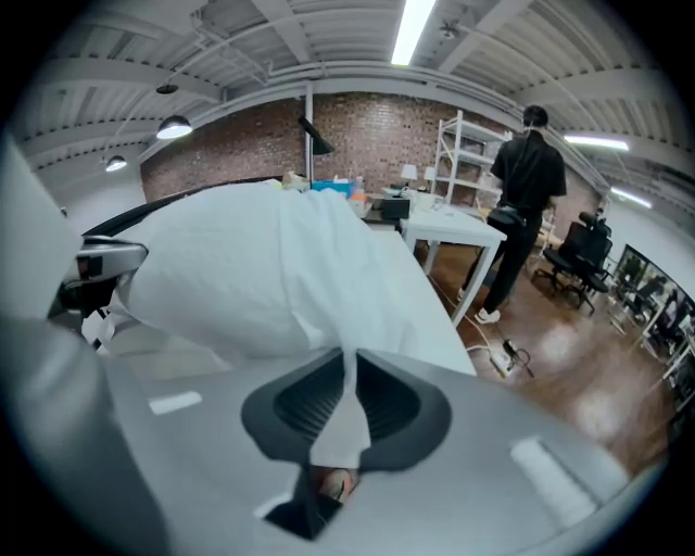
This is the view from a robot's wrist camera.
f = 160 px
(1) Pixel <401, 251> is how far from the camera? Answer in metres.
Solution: Maybe 0.458 m.
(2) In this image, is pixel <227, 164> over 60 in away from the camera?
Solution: yes
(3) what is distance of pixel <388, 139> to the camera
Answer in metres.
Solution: 2.191 m, roughly.
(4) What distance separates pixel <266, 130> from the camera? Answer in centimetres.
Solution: 218.4 cm, roughly.
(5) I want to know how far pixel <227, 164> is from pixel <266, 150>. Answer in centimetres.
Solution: Straight line: 96.0 cm.
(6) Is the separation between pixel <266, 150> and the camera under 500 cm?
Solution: yes
